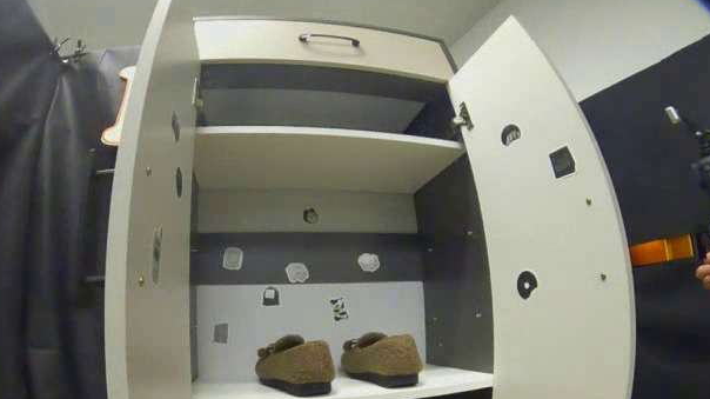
(1) farther from camera: the spot at pixel x=80, y=344 or the spot at pixel x=297, y=378?
1. the spot at pixel x=297, y=378
2. the spot at pixel x=80, y=344
Solution: 2
(2) I'd like the distance from the camera to the white shoe cabinet located at x=325, y=157.
1. 27.8 centimetres
2. 44.6 centimetres
3. 71.6 centimetres
4. 17.3 centimetres
Solution: 3
(3) If I'm looking through this camera, how far away is the spot at pixel x=340, y=310?
1. 677.7 centimetres
2. 326.4 centimetres
3. 75.7 centimetres
4. 157.2 centimetres
Solution: 3
(4) Check whether the spot at pixel x=386, y=206 lies at a greater depth than the spot at pixel x=462, y=325.
1. Yes
2. No
Solution: 1
(5) Does the spot at pixel x=73, y=240 lie farther from the camera than the spot at pixel x=191, y=52?
1. Yes
2. No
Solution: 1
(6) Give me the direct distance from the spot at pixel x=340, y=310 to the white shoe cabinet located at x=325, y=157.
1. 35.7 centimetres
2. 20.3 centimetres
Solution: 1
